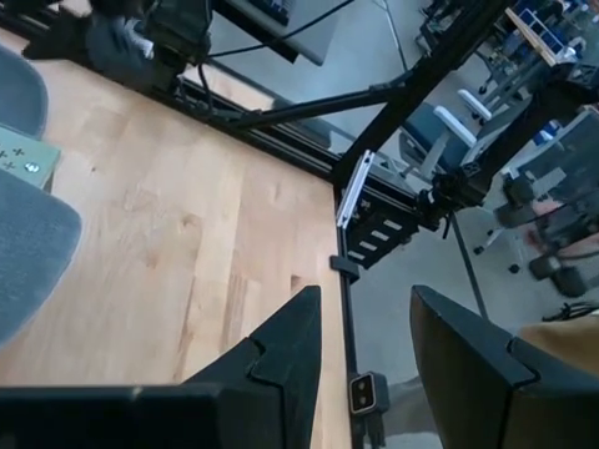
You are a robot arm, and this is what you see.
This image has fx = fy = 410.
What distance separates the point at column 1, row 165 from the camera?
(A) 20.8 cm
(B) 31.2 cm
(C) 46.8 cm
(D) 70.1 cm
(B) 31.2 cm
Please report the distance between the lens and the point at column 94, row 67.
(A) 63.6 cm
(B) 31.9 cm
(A) 63.6 cm
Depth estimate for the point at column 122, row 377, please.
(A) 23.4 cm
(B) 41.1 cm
(B) 41.1 cm
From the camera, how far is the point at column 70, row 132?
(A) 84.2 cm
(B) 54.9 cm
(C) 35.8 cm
(B) 54.9 cm
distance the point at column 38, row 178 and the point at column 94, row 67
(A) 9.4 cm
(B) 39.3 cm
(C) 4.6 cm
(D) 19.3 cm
(B) 39.3 cm
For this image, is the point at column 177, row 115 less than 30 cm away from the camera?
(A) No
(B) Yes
(A) No
